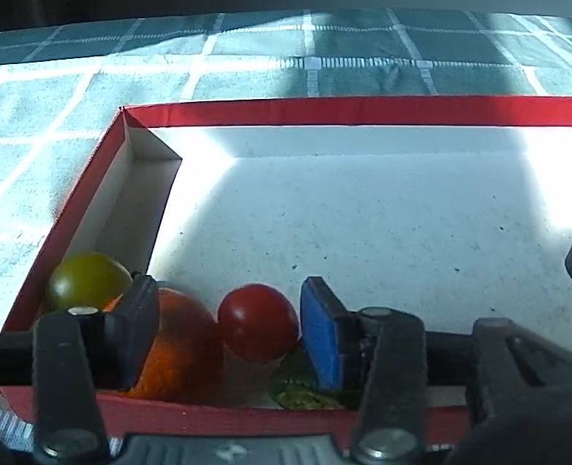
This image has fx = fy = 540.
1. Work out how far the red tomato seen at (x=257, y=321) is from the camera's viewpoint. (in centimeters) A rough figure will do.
18
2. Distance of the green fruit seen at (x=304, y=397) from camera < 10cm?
No.
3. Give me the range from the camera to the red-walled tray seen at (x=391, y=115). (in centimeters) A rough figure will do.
30
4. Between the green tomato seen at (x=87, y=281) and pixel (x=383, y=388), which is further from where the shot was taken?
green tomato seen at (x=87, y=281)
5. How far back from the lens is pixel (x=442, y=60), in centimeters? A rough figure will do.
42
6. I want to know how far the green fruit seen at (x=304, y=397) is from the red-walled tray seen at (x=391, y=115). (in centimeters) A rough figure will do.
19
